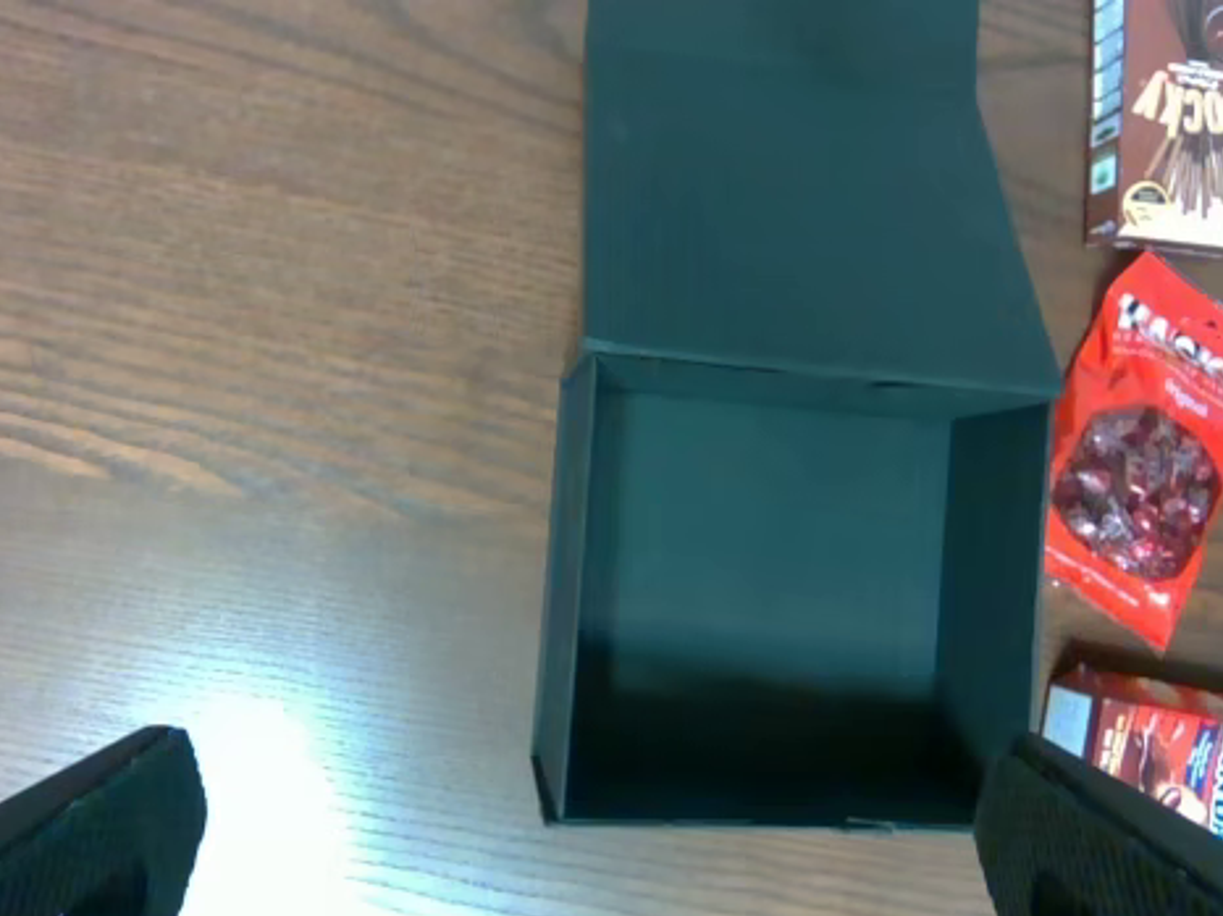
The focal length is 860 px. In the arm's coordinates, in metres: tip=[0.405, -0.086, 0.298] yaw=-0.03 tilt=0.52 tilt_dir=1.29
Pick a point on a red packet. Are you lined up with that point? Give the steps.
Red packet: at (1163, 408)
Going straight down, the gripper lands at: (485, 576)
Error right in the image ≈ 0.323 m
Error up in the image ≈ 0.084 m
Image right, in the arm's axes = (cos(yaw), sin(yaw)) = (cos(-0.03), sin(-0.03)) = (1.000, -0.030)
Image up, in the arm's axes = (-sin(yaw), cos(yaw)) = (0.030, 1.000)
Move = error right × image right + error up × image up = 0.323 × (1.000, -0.030) + 0.084 × (0.030, 1.000) = (0.326, 0.074) m
Target = tip + move = (0.405, -0.086) + (0.326, 0.074) = (0.731, -0.012) m
Length of the move = √(0.326² + 0.074²) = 0.334 m
Lined up (within 0.02 m)? 0.334 ≥ 0.02, so no
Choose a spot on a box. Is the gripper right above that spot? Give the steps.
Box: at (807, 392)
Going straight down, the gripper lands at: (485, 576)
Error right in the image ≈ 0.138 m
Error up in the image ≈ 0.084 m
Image right, in the arm's axes = (cos(yaw), sin(yaw)) = (cos(-0.03), sin(-0.03)) = (1.000, -0.030)
Image up, in the arm's axes = (-sin(yaw), cos(yaw)) = (0.030, 1.000)
Move = error right × image right + error up × image up = 0.138 × (1.000, -0.030) + 0.084 × (0.030, 1.000) = (0.141, 0.080) m
Target = tip + move = (0.405, -0.086) + (0.141, 0.080) = (0.546, -0.006) m
Length of the move = √(0.141² + 0.080²) = 0.162 m
Lined up (within 0.02 m)? 0.162 ≥ 0.02, so no
